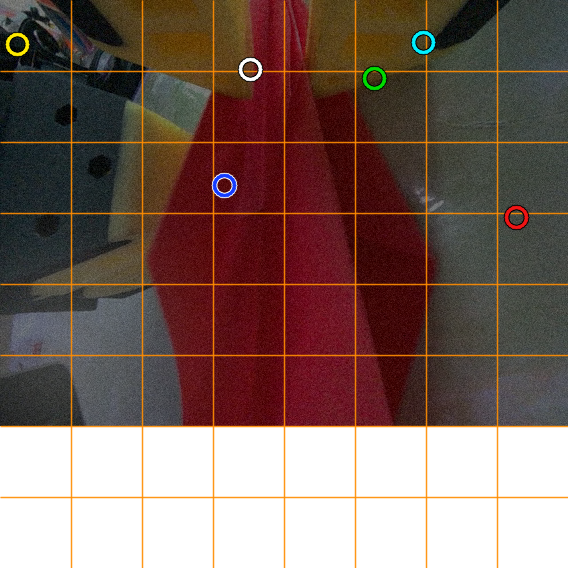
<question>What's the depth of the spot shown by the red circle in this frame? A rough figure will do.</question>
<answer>Roughly 0.05 m.</answer>
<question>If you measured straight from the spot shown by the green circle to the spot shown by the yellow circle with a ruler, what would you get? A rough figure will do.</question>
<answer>Roughly 0.33 m.</answer>
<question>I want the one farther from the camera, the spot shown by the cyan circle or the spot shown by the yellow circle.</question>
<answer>The spot shown by the yellow circle.</answer>
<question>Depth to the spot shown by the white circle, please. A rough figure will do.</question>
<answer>Roughly 0.08 m.</answer>
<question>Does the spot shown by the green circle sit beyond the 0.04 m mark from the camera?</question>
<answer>Yes.</answer>
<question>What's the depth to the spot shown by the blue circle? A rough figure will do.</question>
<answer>Roughly 0.09 m.</answer>
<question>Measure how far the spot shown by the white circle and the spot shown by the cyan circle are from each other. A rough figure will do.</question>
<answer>Roughly 0.04 m.</answer>
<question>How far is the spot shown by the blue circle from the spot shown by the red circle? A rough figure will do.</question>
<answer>Roughly 0.06 m.</answer>
